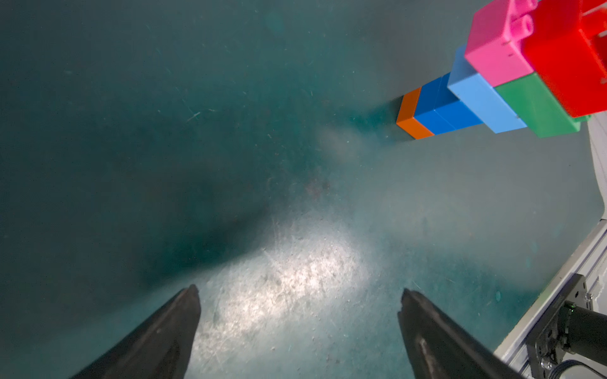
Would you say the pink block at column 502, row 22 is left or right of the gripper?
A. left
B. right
B
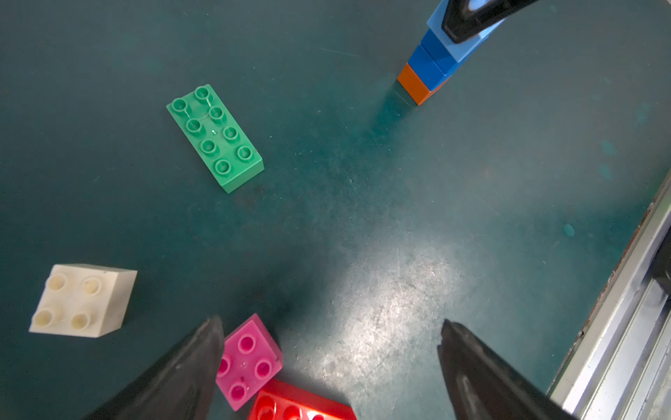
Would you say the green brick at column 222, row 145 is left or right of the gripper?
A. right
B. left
B
